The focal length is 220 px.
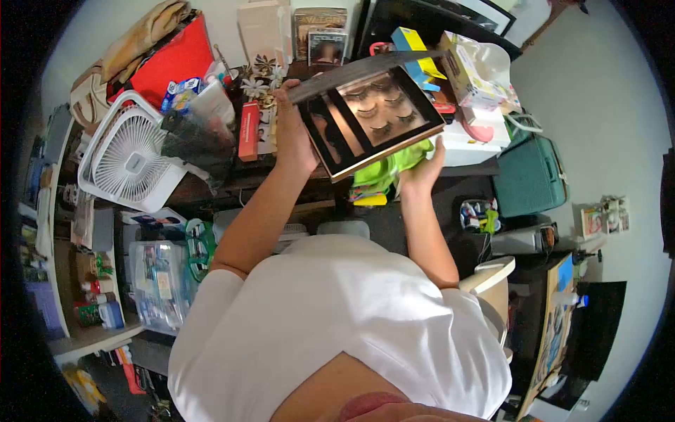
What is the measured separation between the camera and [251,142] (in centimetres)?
47.5

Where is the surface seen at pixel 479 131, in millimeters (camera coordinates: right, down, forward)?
(341, -184, 464)

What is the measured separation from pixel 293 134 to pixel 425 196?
8.90 inches

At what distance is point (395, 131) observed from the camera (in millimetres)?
263

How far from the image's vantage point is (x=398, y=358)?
0.160 metres

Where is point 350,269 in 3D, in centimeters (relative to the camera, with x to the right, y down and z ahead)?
(0.3, 7.7, 24.0)

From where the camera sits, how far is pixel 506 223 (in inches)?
57.72

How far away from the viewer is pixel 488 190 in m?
1.449

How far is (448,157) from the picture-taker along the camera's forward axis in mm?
621

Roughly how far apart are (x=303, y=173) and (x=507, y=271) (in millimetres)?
960

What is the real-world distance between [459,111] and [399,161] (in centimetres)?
34.7

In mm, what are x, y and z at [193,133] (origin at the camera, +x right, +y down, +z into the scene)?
(-348, -156, 376)

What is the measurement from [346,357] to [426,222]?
247 millimetres

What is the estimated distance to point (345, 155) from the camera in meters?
0.250

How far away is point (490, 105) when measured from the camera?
395mm

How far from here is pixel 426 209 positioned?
0.340 meters

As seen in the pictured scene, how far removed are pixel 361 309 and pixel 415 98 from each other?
0.892 feet
